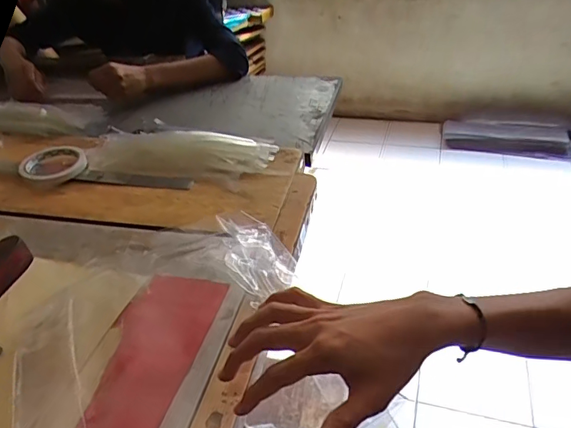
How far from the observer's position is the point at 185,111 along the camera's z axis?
36.99 inches

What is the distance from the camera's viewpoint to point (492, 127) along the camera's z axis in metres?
2.426

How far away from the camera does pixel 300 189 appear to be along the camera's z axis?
2.086 feet

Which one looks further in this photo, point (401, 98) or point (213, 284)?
point (401, 98)

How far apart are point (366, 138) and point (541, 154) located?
923 millimetres

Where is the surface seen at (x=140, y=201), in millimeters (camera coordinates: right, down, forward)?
(-201, -17, 641)

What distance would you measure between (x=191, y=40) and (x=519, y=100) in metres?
1.983

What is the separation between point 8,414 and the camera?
381mm

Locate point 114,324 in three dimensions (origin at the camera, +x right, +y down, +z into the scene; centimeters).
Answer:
(-16.7, 10.8, 45.2)

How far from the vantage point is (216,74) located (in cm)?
105.6

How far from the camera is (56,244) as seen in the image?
0.585 meters

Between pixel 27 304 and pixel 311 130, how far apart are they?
52.4cm

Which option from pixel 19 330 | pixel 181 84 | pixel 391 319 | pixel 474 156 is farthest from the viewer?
pixel 474 156

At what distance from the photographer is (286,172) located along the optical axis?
0.680 m

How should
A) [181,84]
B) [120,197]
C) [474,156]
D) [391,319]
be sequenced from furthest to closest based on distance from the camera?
[474,156], [181,84], [120,197], [391,319]

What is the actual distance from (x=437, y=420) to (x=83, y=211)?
104.2 cm

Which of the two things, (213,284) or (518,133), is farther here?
(518,133)

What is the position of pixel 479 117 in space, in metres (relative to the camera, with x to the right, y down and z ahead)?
(1.000, -0.496, 2.383)

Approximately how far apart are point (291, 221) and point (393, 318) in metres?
0.246

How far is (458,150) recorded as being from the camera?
8.134 feet

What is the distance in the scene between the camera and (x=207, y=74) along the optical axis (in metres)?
1.043

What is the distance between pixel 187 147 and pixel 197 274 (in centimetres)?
26.8
